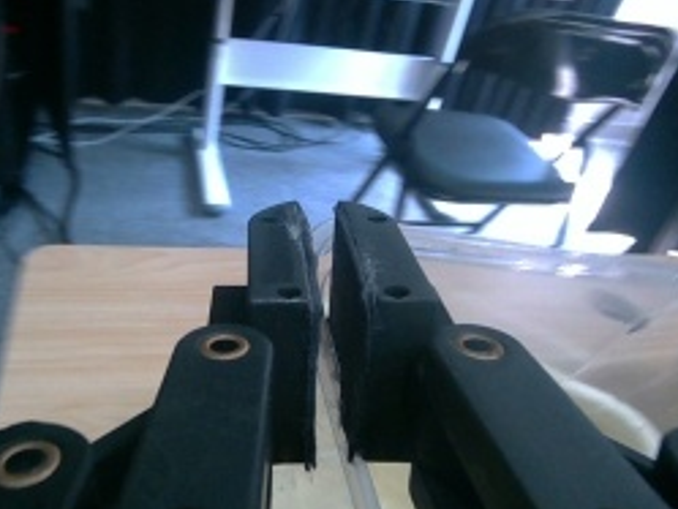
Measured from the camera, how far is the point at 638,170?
1.565 meters

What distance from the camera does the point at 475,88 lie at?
7.697 feet

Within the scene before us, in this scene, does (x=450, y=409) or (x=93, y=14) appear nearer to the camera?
(x=450, y=409)

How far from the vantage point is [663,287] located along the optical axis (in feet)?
0.663

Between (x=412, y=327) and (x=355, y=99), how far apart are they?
2314 millimetres

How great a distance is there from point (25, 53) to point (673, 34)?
1447 millimetres

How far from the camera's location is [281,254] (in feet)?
0.303

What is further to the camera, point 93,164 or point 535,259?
point 93,164

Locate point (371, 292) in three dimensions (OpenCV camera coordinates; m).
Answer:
(0.004, 0.005, 0.081)

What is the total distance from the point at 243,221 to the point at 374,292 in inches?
64.16

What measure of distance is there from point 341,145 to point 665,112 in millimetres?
1064

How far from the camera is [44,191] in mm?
1572

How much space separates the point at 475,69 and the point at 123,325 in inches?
31.29

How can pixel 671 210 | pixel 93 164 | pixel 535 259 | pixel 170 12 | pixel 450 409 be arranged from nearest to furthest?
1. pixel 450 409
2. pixel 535 259
3. pixel 671 210
4. pixel 93 164
5. pixel 170 12

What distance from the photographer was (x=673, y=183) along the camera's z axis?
5.102 feet

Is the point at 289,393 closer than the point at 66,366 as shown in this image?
Yes

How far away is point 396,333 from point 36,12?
1.564 metres

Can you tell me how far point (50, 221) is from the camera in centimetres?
147.2

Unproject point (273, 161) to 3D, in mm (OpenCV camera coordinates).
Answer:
(-229, -317, 2009)

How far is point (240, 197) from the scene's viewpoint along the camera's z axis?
178.0 cm

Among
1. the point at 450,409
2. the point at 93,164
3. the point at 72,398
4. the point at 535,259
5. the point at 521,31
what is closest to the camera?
the point at 450,409

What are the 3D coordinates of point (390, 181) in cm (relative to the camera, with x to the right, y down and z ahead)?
(15.4, -23.0, 187.5)

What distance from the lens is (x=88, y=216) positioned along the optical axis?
1539mm
